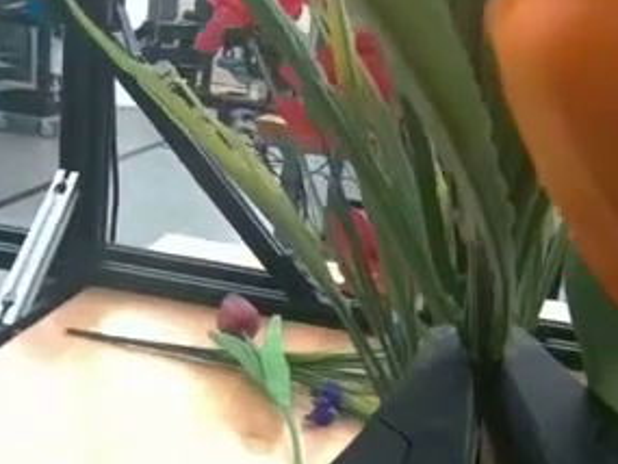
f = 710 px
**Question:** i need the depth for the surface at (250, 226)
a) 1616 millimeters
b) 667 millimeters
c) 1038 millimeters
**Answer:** b

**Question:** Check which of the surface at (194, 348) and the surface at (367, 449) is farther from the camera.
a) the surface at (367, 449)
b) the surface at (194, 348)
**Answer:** b

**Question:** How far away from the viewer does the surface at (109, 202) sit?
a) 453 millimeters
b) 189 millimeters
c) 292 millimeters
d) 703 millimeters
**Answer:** d

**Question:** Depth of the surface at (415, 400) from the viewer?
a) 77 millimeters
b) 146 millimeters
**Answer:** a

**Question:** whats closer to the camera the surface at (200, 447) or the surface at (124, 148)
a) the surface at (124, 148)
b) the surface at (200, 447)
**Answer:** b

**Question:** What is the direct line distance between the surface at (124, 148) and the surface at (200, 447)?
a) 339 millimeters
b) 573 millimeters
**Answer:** a

